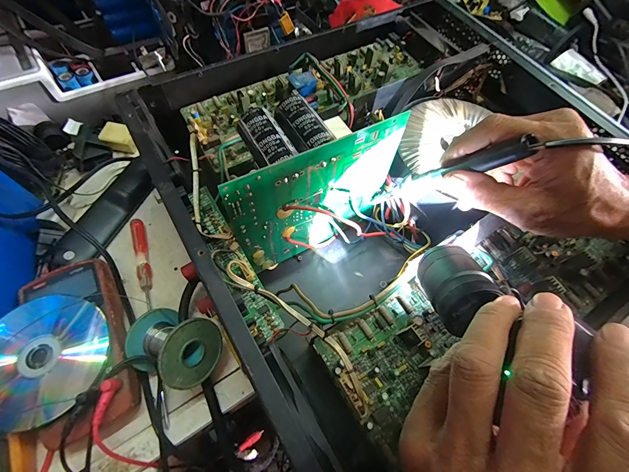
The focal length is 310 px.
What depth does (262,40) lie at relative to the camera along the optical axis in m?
0.452

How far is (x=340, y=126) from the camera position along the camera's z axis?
0.315 metres

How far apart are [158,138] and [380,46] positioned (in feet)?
1.070

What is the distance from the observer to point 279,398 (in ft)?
0.681

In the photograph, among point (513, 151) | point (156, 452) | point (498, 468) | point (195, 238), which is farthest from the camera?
point (156, 452)

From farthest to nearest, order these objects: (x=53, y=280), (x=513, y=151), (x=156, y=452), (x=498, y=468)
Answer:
(x=53, y=280) > (x=156, y=452) > (x=513, y=151) > (x=498, y=468)

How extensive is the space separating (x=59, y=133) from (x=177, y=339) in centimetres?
37.3

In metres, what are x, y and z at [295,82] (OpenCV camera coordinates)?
(-0.023, -0.183, 0.371)

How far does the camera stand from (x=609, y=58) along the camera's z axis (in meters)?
0.523

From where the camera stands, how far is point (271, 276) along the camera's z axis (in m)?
0.376

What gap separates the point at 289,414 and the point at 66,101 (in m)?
0.491

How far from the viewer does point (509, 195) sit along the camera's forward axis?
23.1 centimetres

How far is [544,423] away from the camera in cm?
12.0

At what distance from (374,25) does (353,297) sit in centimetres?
37.4

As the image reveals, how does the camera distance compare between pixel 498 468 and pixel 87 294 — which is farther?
pixel 87 294

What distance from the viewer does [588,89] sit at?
51.0cm

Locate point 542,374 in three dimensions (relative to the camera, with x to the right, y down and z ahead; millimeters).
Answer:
(92, 56, 125)

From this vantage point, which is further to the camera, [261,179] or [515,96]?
[515,96]

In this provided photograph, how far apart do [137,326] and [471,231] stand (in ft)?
1.078

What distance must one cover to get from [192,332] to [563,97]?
48.5 cm

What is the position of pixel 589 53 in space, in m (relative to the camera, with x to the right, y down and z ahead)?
(0.474, -0.314, 0.536)

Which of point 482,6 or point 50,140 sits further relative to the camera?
point 482,6

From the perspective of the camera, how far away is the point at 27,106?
1.322 feet
